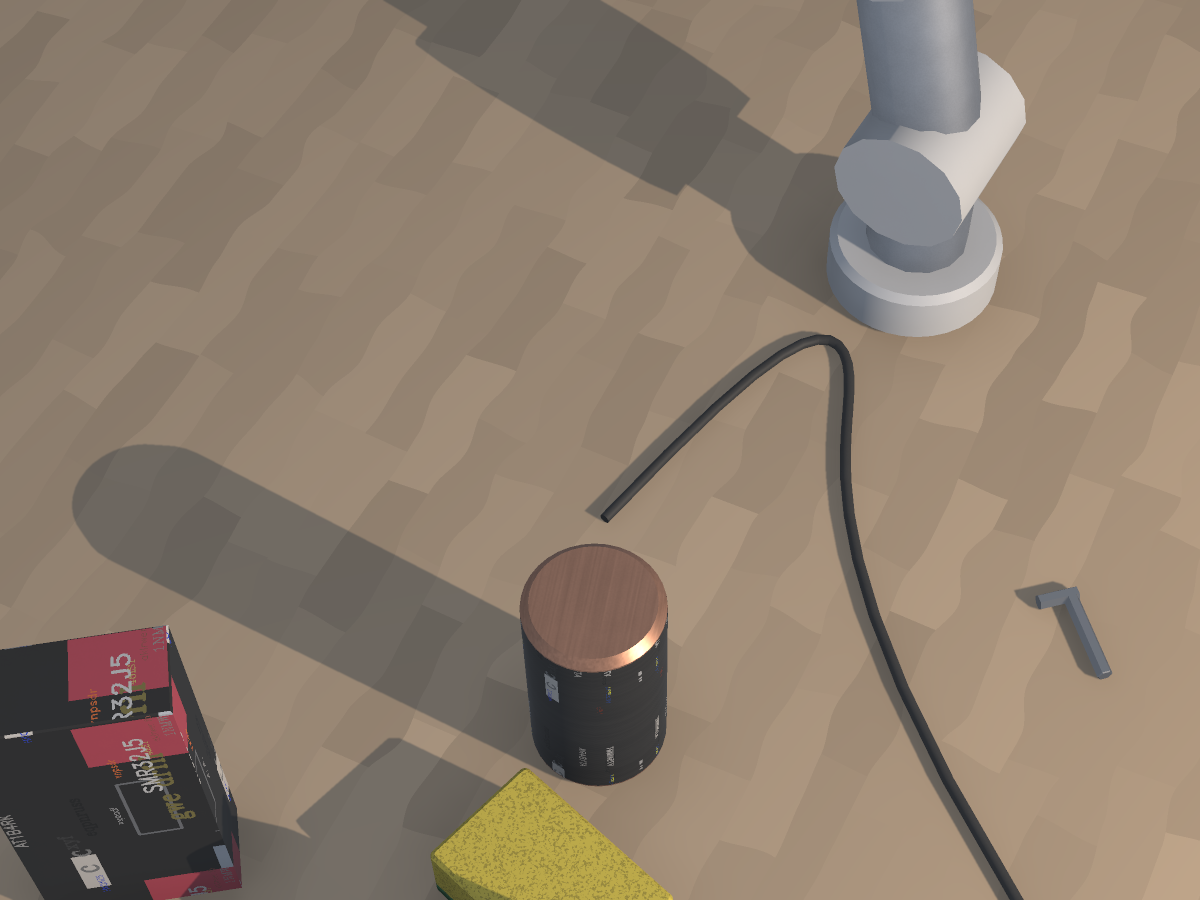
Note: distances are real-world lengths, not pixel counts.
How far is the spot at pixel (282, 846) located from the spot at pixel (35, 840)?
About 12.9 centimetres.
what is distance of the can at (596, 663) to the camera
I'd say 92.1 centimetres.
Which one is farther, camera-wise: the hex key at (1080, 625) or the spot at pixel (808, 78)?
That would be the spot at pixel (808, 78).
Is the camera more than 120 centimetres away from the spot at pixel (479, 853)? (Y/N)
N
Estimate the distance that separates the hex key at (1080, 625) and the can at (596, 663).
About 27.8 centimetres.
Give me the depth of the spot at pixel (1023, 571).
Close to 108.3 centimetres.
